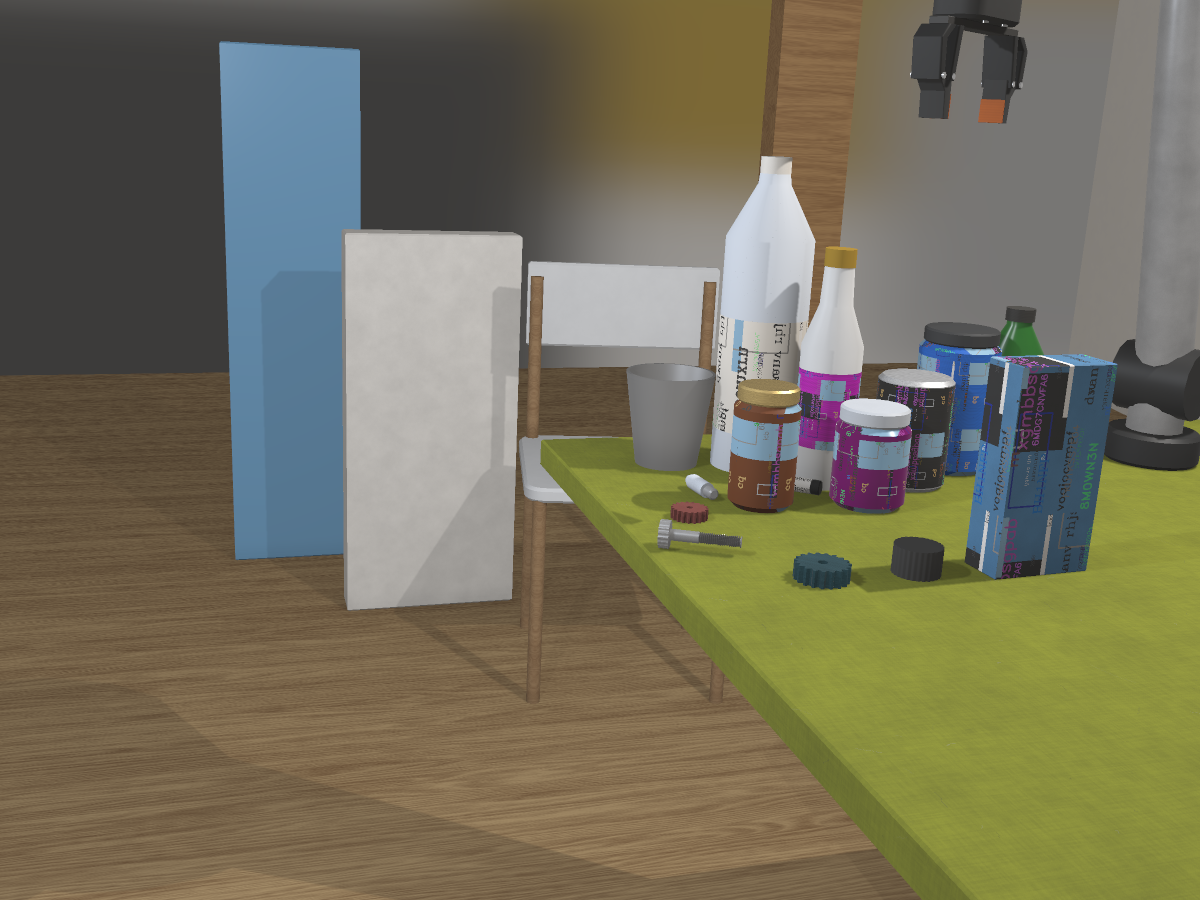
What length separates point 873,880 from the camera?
204.8cm

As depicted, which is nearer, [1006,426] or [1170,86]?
[1006,426]

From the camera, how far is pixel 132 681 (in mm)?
2610

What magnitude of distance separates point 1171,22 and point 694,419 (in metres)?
0.602

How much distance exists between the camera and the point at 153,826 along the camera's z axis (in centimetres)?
210.3

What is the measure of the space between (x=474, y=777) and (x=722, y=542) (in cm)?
140.1

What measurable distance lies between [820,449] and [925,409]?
4.20 inches

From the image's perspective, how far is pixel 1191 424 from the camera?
5.227 ft

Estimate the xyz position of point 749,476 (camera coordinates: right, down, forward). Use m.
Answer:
(0.135, 0.024, 1.148)

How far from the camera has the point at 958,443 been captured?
129.6cm

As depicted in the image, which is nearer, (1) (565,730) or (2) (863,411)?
(2) (863,411)

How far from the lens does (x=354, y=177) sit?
313.4 centimetres

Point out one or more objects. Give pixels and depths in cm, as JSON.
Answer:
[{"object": "gear", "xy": [689, 512], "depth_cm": 111.9}]

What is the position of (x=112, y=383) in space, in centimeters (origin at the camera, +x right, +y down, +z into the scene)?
(-198.6, -27.1, 518.6)

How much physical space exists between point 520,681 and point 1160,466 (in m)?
1.605

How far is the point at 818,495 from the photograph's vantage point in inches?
48.09

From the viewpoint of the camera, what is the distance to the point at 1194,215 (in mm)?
1295

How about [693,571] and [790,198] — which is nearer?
[693,571]
